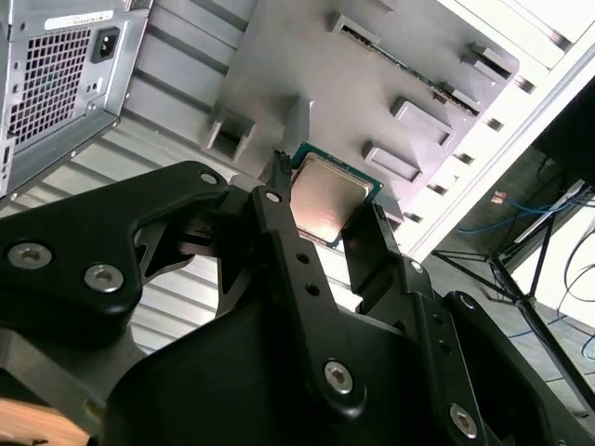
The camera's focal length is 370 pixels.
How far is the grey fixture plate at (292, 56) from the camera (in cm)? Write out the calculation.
Actual span ≈ 21.5 cm
Opposite edges: (233, 63), (479, 117)
Span in pixels = √((479 - 233)² + (117 - 63)²) = 252 px
Depth = focal length · actual span / span in pixels = 370 · 21.5 / 252 = 31.6 cm
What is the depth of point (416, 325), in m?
0.090
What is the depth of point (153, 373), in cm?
5.7
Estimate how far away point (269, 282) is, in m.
0.086
